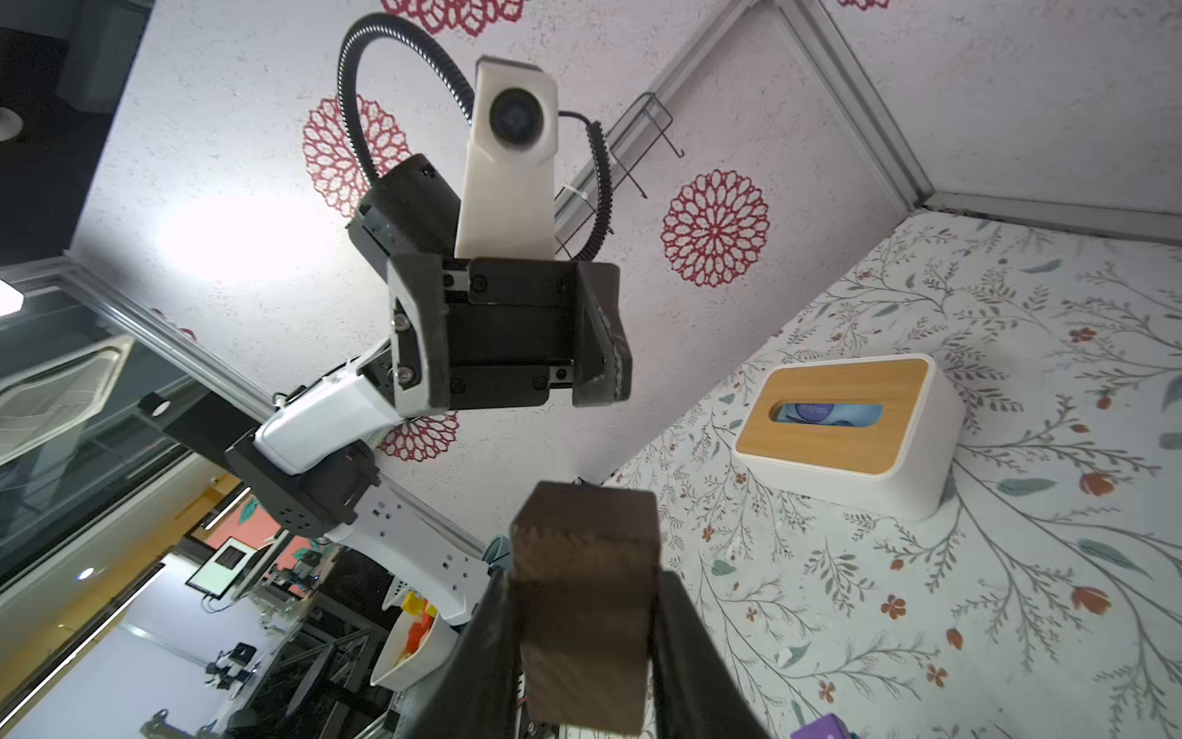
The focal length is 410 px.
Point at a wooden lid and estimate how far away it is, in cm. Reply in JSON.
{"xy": [844, 422], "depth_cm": 38.5}
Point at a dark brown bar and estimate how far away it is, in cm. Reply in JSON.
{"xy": [585, 614], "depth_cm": 8.1}
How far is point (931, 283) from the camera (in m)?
0.48
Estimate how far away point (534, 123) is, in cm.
17.3
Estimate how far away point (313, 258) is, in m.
0.69
